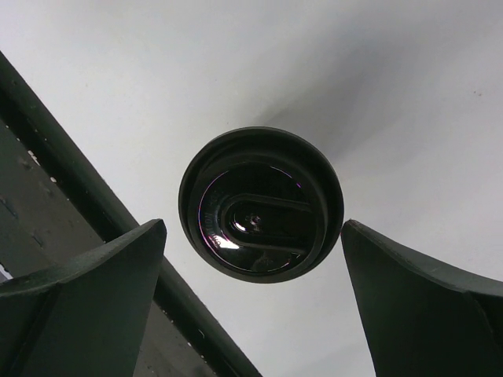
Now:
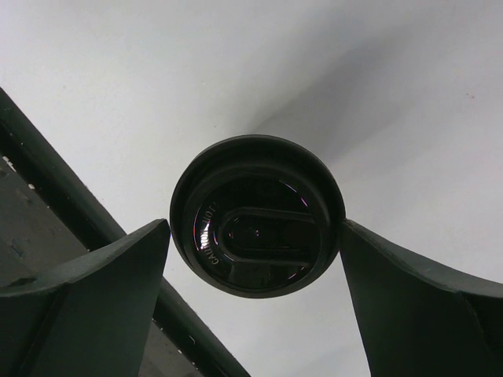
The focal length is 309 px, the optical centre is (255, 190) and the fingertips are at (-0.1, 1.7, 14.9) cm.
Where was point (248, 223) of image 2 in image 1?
[250, 209]
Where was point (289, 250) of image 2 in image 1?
[287, 237]
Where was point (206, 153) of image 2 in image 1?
[215, 141]
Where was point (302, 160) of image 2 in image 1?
[304, 152]
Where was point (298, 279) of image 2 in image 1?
[294, 265]
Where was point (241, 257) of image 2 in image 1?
[242, 241]
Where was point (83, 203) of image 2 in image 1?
[100, 196]
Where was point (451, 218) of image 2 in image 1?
[457, 218]
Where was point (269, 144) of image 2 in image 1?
[274, 136]
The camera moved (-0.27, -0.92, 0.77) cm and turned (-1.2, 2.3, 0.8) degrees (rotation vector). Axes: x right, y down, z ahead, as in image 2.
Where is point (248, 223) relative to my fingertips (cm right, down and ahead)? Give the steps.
In image 1: (250, 209)
Lens distortion: small
Without the rotation = (250, 209) rotated by (1.2, -2.3, -0.8) degrees = (238, 203)
Parallax in y = 203 - 223 = -20 px
Pixels from centre = 203 - 190 = 13 px
Depth = (focal length * move down - pixels from centre * move ahead) / parallax = (309 * (-0.92) - 13 * 0.77) / (-20) = (-284.28 - 10.01) / (-20) = -294.29 / (-20) = 14.7 cm
Right of the camera = (x - centre x) * depth / focal length = (248 - 255) * 14.7 / 309 = -0.3 cm
Down from the camera = (y - centre y) * depth / focal length = (223 - 190) * 14.7 / 309 = 1.6 cm
Offset = (right, down, depth) - fingertips = (-0.3, 1.6, 14.7) - (-0.1, 1.7, 14.9) = (-0.2, -0.1, -0.2) cm
Between the fingers? yes
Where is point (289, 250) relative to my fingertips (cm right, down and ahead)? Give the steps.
In image 1: (287, 237)
Lens distortion: small
Without the rotation = (287, 237) rotated by (1.2, -2.3, -0.8) degrees = (275, 230)
Parallax in y = 230 - 250 = -20 px
Pixels from centre = 230 - 190 = 40 px
Depth = (focal length * move down - pixels from centre * move ahead) / parallax = (309 * (-0.92) - 40 * 0.77) / (-20) = (-284.28 - 30.8) / (-20) = -315.08 / (-20) = 15.8 cm
Right of the camera = (x - centre x) * depth / focal length = (289 - 255) * 15.8 / 309 = 1.7 cm
Down from the camera = (y - centre y) * depth / focal length = (250 - 190) * 15.8 / 309 = 3.1 cm
Offset = (right, down, depth) - fingertips = (1.7, 3.1, 15.8) - (-0.1, 1.7, 14.9) = (1.8, 1.4, 0.9) cm
Between the fingers? maybe
